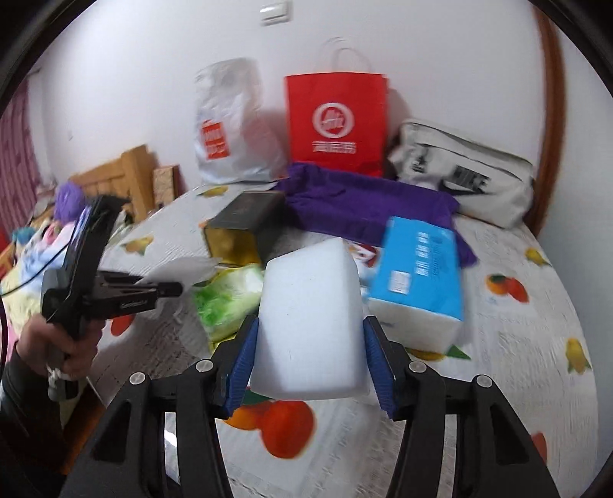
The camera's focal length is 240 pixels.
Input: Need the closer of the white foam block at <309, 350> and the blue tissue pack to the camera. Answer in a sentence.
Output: Between the white foam block at <309, 350> and the blue tissue pack, the one more in the foreground is the white foam block.
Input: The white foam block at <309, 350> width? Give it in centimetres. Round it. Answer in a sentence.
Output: In reality, the white foam block at <309, 350> is 5 centimeters wide.
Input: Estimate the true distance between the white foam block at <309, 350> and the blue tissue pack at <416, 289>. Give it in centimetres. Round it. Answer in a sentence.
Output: Measured point to point, the white foam block at <309, 350> and the blue tissue pack at <416, 289> are 13 centimeters apart.
